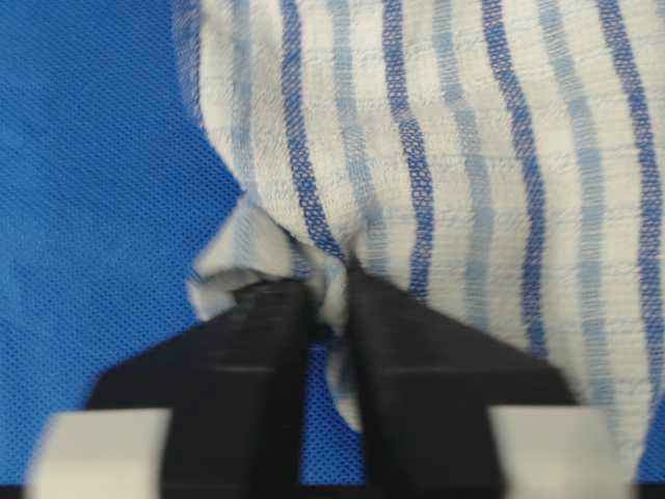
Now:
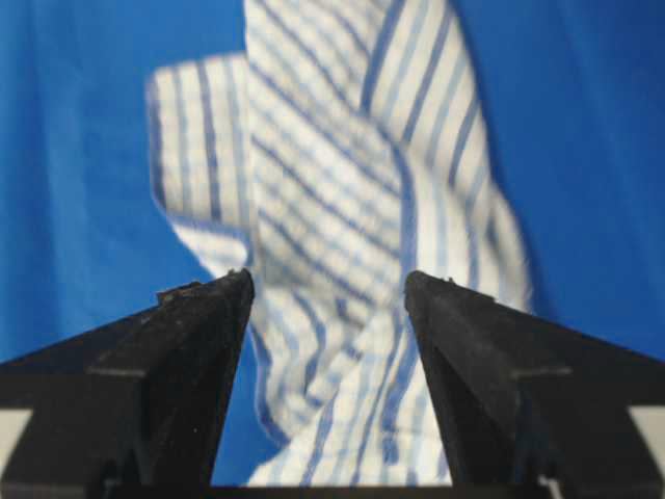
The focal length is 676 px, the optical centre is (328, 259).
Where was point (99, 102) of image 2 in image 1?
out of view
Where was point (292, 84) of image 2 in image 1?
out of view
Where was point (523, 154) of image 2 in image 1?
out of view
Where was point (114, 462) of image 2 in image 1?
on the gripper
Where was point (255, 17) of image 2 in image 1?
out of view
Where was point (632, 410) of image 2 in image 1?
on the gripper
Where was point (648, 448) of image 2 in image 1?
on the gripper
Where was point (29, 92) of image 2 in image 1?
out of view
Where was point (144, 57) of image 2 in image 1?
out of view
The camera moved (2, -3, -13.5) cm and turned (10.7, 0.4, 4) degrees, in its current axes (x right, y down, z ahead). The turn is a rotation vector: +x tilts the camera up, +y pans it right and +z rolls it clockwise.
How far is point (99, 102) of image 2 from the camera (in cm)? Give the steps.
In image 1: out of view, so can't triangulate
Depth ≈ 34.1 cm
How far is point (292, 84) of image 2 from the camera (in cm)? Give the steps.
In image 1: out of view, so can't triangulate
Depth ≈ 33.8 cm
